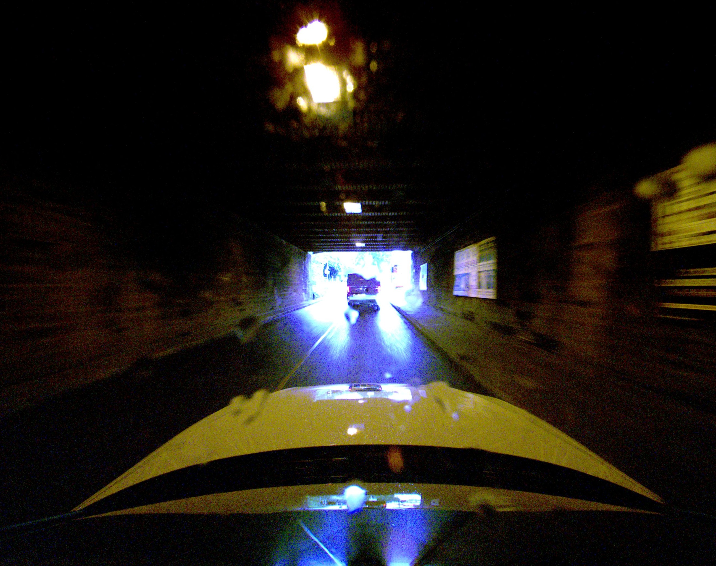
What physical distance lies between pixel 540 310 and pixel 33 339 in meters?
8.76

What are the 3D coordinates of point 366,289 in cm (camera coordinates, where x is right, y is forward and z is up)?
(21, 1542, -46)

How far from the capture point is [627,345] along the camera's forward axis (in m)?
3.68

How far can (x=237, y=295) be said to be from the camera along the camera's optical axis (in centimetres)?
1032

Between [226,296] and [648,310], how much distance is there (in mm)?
10425

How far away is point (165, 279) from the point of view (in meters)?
6.62

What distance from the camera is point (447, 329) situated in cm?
801

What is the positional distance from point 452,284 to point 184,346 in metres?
9.79

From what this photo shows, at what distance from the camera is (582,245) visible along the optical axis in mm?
4519

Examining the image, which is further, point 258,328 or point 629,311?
point 258,328

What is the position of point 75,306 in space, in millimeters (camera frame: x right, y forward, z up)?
(-4908, 4571, -431)

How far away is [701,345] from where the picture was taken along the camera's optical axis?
288 centimetres

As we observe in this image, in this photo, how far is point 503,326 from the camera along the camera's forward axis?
23.2ft

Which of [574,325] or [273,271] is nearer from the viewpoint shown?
[574,325]

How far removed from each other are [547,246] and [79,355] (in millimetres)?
8854

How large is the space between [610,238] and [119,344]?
885 cm

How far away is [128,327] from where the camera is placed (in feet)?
18.2

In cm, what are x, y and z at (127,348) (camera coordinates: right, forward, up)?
(-487, 554, -138)

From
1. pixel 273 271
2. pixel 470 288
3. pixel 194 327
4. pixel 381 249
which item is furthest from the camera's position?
pixel 381 249

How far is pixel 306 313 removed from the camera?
14.4 metres

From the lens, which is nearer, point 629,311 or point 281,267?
point 629,311

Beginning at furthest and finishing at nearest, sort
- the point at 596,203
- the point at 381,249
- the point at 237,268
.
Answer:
the point at 381,249, the point at 237,268, the point at 596,203

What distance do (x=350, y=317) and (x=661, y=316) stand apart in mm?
10106
